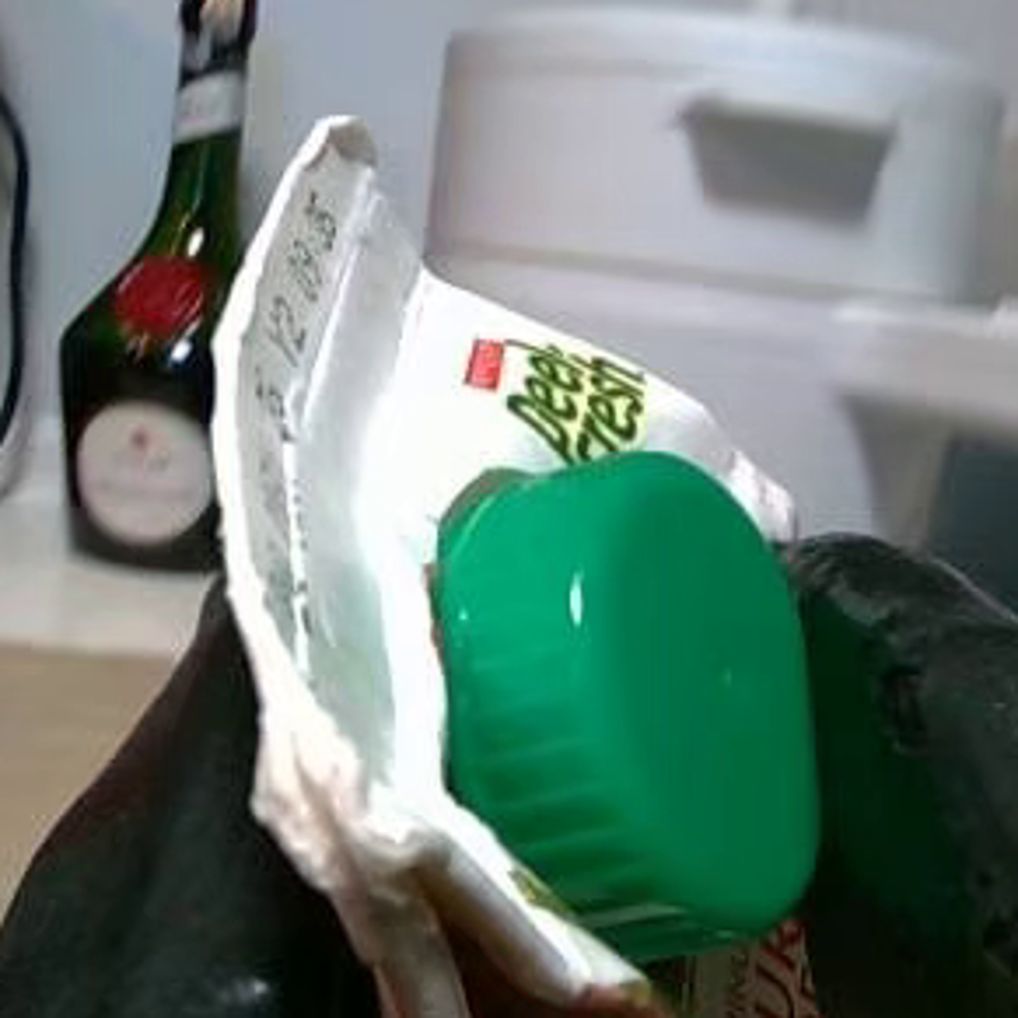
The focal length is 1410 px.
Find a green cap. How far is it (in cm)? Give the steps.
Position in the image: (624, 652)
Edge pixels: (598, 460), (652, 957)
Size in the image = √((652 - 598)² + (957 - 460)²) = 500 px
True size ≈ 2.6 cm
Distance = focal length × true size / size in the image = 1410 × 2.6 / 500 = 7.3 cm
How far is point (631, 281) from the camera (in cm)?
41.8
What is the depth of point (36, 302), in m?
0.632
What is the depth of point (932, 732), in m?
0.067
